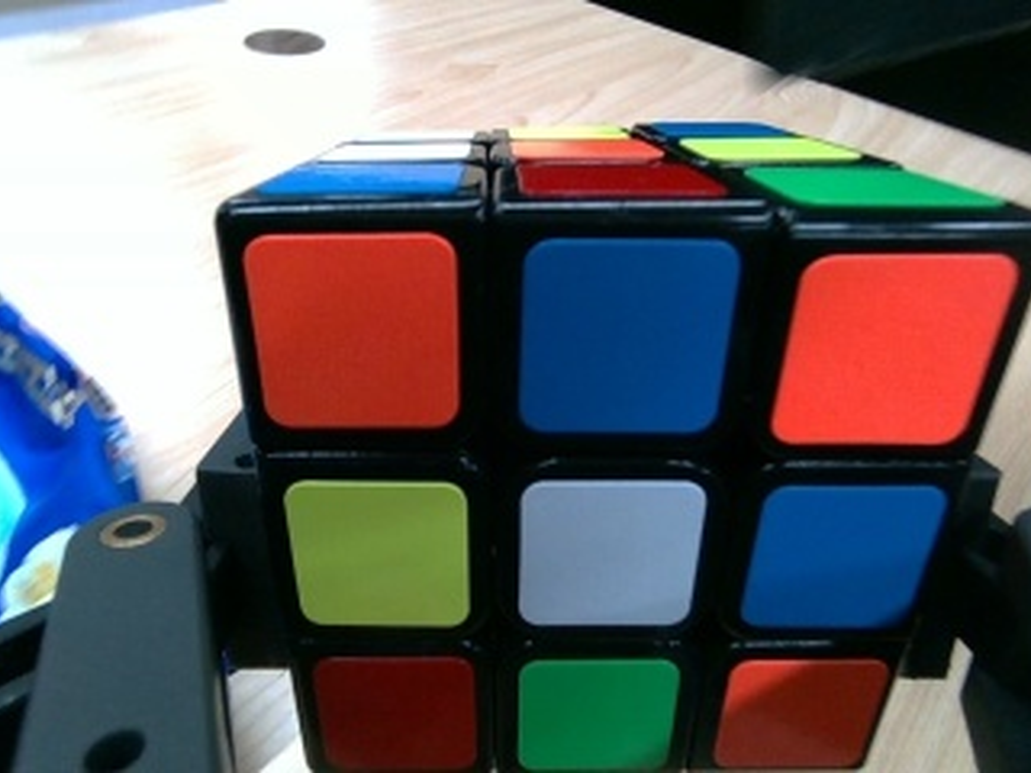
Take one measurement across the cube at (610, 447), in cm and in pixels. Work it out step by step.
Actual size ≈ 6.3 cm
Edge pixels: (252, 447), (974, 447)
Size in the image = 974 − 252 = 722 px
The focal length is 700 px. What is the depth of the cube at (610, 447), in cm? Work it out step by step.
Depth = focal length × actual size / size in the image = 700 × 6.3 / 722 = 6.1 cm
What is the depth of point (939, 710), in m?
0.160
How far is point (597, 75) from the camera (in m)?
0.433
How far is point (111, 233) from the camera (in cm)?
26.6
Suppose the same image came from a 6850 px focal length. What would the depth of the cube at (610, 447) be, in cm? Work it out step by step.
Depth = focal length × actual size / size in the image = 6850 × 6.3 / 722 = 59.8 cm
